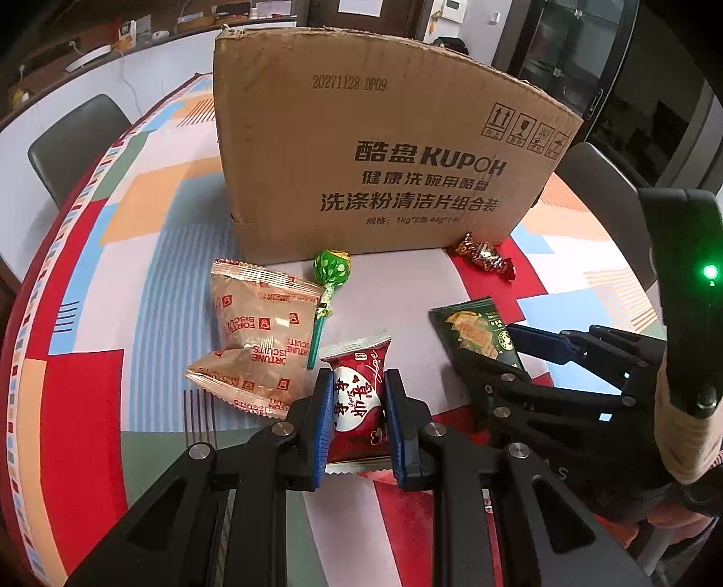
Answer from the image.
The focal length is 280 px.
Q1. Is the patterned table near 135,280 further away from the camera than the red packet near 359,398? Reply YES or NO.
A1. YES.

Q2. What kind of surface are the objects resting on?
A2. They are on a table with a colourful patchwork pattern of stripes and blocks.

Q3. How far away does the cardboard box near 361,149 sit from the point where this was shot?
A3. About 12.4 cm.

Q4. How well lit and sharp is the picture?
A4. Bright indoor light, mostly sharp

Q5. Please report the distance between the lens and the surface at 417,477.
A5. About 6.3 cm.

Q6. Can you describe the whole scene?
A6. A black gripper reaches over a colourful patterned table towards a small red packet, with other wrapped snacks, a green-topped lollipop and a wrapped sweet nearby. A large cardboard box printed with Chinese text stands behind them. Dark chairs are around the table, and a second black device with a green light is at the right.

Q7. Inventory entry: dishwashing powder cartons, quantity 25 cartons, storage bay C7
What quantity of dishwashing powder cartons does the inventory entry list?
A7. The entry lists 25 cartons.

